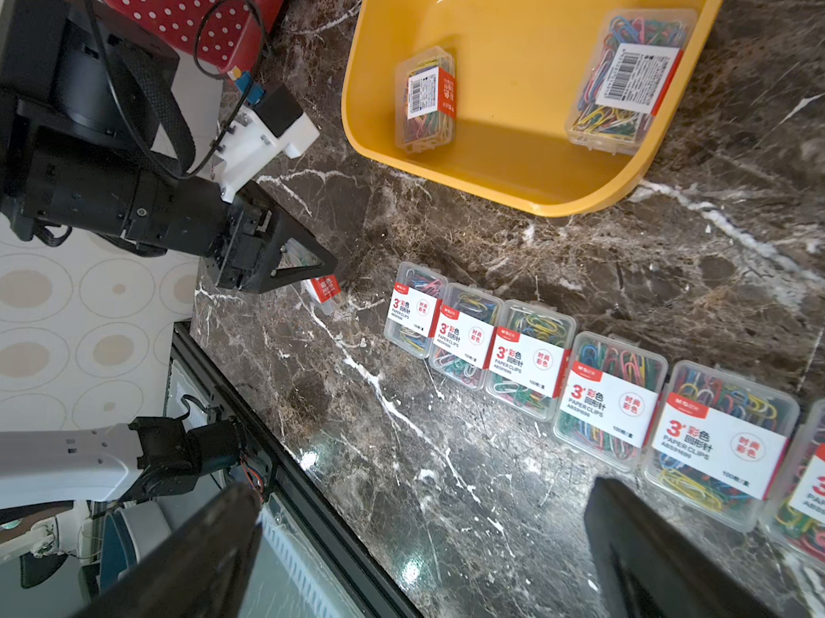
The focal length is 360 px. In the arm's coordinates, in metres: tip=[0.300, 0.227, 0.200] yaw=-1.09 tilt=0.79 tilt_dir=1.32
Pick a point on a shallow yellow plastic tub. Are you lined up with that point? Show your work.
Shallow yellow plastic tub: pixel (518, 27)
Where the gripper would land if lowered vertically: (583, 389)
Error right in the image ≈ -0.047 m
Error up in the image ≈ 0.245 m
Image right, in the arm's axes = (cos(yaw), sin(yaw)) = (cos(-1.09), sin(-1.09)) = (0.462, -0.887)
Image up, in the arm's axes = (-sin(yaw), cos(yaw)) = (0.887, 0.462)
Move = error right × image right + error up × image up = -0.047 × (0.462, -0.887) + 0.245 × (0.887, 0.462) = (0.196, 0.155) m
Goal = tip + move = (0.300, 0.227) + (0.196, 0.155) = (0.496, 0.382) m
Length of the move = √(0.196² + 0.155²) = 0.250 m
Lined up (within 0.02 m)? 0.250 ≥ 0.02, so no
